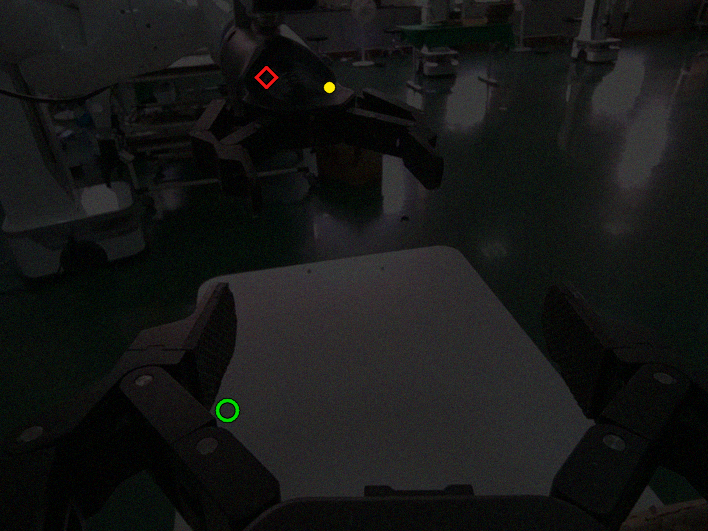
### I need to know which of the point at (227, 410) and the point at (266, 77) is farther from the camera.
point at (227, 410)

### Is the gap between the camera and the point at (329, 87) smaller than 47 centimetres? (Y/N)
Y

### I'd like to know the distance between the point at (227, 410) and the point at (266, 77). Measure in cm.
46.8

